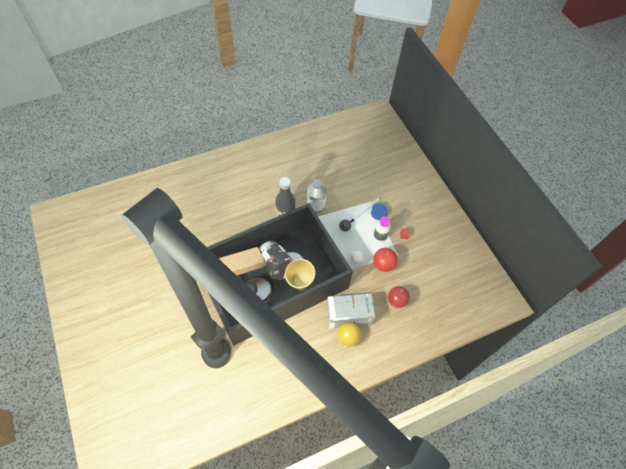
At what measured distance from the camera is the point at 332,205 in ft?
5.359

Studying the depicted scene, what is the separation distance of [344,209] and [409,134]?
1.380ft

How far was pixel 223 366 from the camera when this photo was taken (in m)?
1.349

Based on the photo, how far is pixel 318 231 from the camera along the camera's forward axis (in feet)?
4.877

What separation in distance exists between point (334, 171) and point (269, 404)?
0.804 metres

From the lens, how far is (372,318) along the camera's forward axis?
1381 millimetres

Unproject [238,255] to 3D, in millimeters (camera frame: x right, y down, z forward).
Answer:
(-211, 61, 1380)

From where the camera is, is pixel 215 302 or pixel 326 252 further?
pixel 326 252

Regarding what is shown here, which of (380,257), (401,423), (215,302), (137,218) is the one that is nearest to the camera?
(137,218)

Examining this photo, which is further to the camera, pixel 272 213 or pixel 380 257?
pixel 272 213

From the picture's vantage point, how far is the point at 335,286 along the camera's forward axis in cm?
140.8

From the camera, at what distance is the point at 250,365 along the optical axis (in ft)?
4.455

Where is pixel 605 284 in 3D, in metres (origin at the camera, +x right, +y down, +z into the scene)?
(1.490, 0.257, 2.498)

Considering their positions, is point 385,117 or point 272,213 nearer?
point 272,213

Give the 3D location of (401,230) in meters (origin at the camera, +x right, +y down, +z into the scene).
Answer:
(0.283, -0.011, 1.577)

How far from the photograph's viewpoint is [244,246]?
148.6 cm

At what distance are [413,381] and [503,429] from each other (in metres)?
0.424

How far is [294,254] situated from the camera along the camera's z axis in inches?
58.76

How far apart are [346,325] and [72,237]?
89.9 cm

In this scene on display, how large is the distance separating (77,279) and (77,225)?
19.3 centimetres

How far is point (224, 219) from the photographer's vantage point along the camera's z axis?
159.0cm

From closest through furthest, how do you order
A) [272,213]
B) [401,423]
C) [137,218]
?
[137,218] → [401,423] → [272,213]

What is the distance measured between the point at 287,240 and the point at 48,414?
139.4 cm
